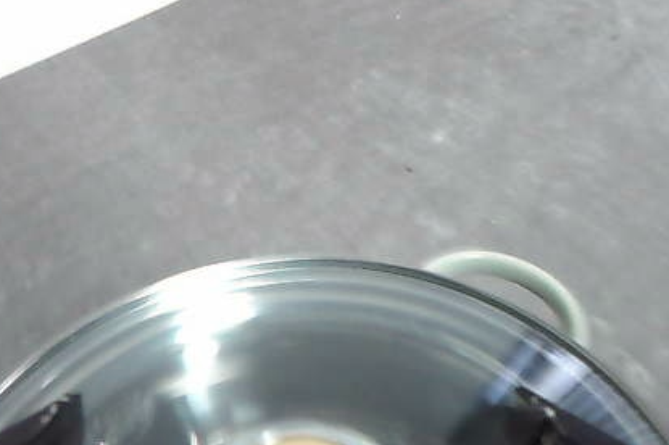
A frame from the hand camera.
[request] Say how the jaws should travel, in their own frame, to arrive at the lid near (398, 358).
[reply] Right: 3.6 cm; down: 5.1 cm; forward: 11.9 cm
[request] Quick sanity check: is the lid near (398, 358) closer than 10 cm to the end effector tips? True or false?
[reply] False
